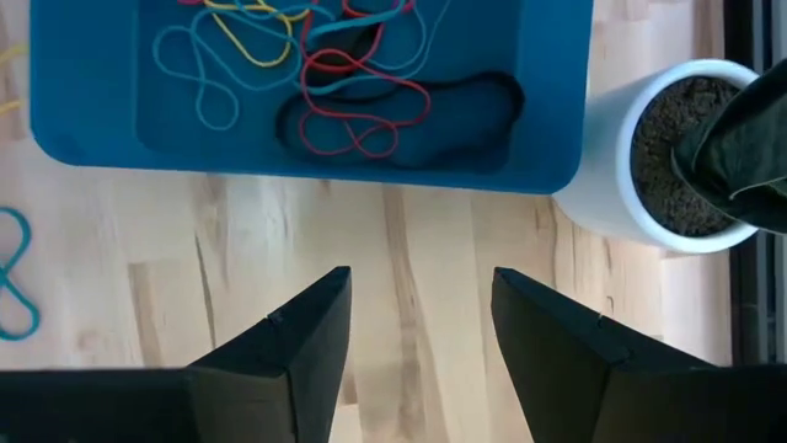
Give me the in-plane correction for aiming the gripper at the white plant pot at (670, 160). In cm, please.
right by 12.8 centimeters; up by 1.5 centimeters
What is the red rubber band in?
The red rubber band is in the blue tray.
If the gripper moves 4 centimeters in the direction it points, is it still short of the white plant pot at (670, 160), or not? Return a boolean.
true
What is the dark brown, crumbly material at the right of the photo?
It looks like soil.
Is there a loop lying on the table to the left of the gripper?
Yes, a teal loop is lying on the table at the left.
